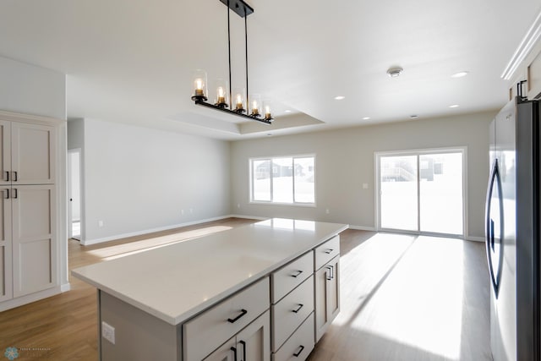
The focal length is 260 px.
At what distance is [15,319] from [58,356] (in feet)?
3.16

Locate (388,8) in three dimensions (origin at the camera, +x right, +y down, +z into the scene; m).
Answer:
(0.88, -1.28, 1.91)

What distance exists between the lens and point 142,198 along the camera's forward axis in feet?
19.9

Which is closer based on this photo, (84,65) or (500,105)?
(84,65)

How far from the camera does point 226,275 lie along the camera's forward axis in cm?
125

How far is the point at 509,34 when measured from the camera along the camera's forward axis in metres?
2.27

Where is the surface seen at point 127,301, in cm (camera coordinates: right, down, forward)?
(-58, 49, 104)

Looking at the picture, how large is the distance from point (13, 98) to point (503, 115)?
422cm

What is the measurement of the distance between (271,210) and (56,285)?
542cm

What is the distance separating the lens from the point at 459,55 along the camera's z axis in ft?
8.74

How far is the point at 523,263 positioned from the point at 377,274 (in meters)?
2.57

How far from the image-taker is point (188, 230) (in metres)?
6.40

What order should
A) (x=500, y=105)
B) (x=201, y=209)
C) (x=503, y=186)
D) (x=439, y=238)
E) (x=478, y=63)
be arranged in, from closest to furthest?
1. (x=503, y=186)
2. (x=478, y=63)
3. (x=500, y=105)
4. (x=439, y=238)
5. (x=201, y=209)

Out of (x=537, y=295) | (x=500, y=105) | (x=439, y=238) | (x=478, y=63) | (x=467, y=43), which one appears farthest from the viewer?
(x=439, y=238)

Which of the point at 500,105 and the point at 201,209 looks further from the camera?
the point at 201,209

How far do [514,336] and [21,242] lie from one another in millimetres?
4111

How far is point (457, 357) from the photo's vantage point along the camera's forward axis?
1.94 metres

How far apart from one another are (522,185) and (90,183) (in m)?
6.23

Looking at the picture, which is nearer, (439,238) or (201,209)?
(439,238)

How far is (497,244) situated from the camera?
1503 millimetres

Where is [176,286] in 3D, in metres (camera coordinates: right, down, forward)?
(-0.42, 0.47, 1.14)

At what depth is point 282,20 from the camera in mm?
2080

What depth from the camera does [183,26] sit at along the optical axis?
2.15 meters
